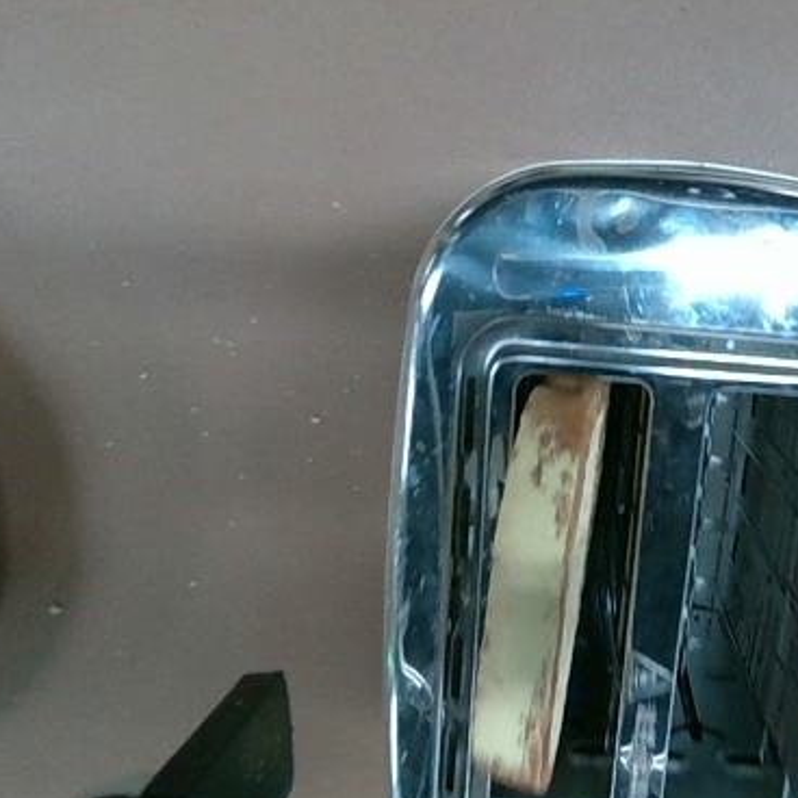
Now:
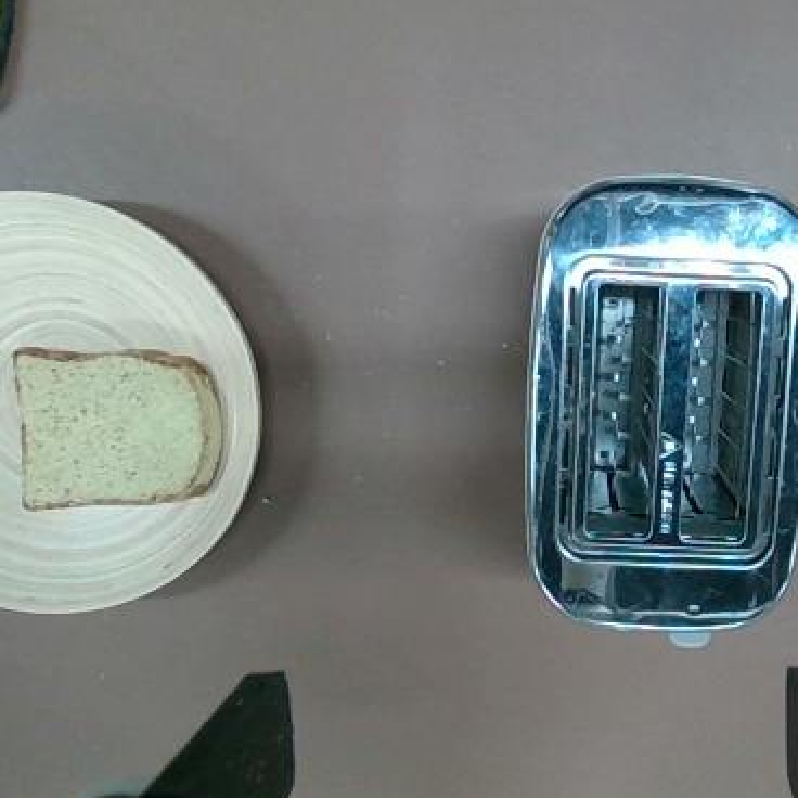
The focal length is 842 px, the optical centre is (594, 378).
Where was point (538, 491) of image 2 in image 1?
[403, 743]
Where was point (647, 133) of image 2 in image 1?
[641, 76]
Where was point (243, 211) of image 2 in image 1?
[7, 179]
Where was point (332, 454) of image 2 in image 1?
[154, 549]
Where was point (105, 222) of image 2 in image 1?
out of view
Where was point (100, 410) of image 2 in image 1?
out of view
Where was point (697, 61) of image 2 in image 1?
out of view
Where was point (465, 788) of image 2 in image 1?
out of view
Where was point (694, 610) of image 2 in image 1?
out of view
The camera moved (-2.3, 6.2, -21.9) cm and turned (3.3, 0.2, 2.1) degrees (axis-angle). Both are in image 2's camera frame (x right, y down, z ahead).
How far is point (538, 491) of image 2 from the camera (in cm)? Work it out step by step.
Same point in image 1: (403, 743)
Lens distortion: small
Without the rotation = (403, 743) rotated by (-3.3, -0.2, -2.1) degrees = (409, 810)
Disparity in y = 810 − 491 = 319 px
Pixels from centre = 810 − 378 = 432 px
Depth = (focal length × move down − pixels from centre × move ahead) ÷ disparity = (842 × 6.2 − 432 × (-21.9)) ÷ 319 = (5220.4 − (-9460.8)) ÷ 319 = 14681.2 ÷ 319 = 46.0 cm
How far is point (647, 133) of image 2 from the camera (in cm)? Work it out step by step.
Same point in image 1: (641, 76)
Lens distortion: small
Without the rotation = (641, 76) rotated by (-3.3, -0.2, -2.1) degrees = (627, 128)
Disparity in x = 627 − 647 = -20 px
Pixels from centre = 627 − 594 = 33 px
Depth = (focal length × move right − pixels from centre × move ahead) ÷ disparity = (842 × (-2.3) − 33 × (-21.9)) ÷ (-20) = (-1936.6 − (-722.7)) ÷ (-20) = -1213.9 ÷ (-20) = 60.7 cm
